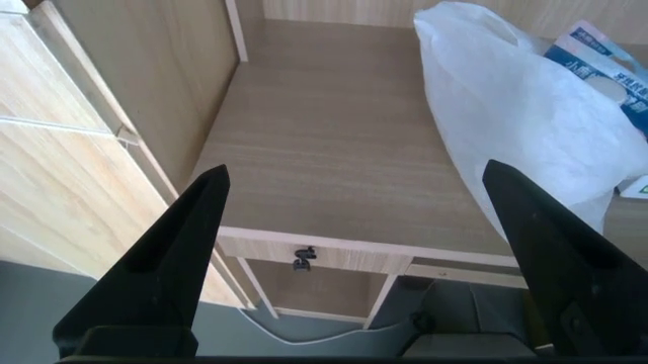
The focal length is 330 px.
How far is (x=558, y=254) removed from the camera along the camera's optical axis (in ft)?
0.293

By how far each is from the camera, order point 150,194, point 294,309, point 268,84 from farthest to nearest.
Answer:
1. point 294,309
2. point 268,84
3. point 150,194

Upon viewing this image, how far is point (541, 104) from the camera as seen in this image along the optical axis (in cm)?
30.9

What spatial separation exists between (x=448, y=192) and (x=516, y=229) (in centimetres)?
36.0

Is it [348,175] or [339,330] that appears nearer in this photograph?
[348,175]

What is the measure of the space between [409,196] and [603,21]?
0.548 meters

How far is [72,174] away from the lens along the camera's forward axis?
0.448 metres

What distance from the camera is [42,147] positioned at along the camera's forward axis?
40.2 centimetres

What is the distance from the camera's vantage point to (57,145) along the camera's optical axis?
0.392 metres

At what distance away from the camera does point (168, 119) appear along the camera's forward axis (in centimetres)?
43.3

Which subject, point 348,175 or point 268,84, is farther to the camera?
point 268,84

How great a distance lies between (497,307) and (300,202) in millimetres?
919

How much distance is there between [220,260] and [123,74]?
44.7 cm

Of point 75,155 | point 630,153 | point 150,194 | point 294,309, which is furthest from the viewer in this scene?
point 294,309

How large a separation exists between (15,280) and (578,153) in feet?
5.043

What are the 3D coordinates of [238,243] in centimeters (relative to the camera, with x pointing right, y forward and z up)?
(-12.3, 49.9, -7.9)

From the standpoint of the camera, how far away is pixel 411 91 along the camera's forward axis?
0.567 meters

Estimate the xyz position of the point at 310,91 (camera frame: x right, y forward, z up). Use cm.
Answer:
(-1.9, 56.1, 16.4)

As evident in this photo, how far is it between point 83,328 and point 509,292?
1.247 m

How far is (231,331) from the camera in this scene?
102.2 centimetres

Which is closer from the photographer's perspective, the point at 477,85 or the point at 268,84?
the point at 477,85

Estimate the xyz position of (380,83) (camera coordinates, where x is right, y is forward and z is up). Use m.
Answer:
(0.101, 0.576, 0.183)

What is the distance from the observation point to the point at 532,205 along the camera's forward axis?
0.328ft
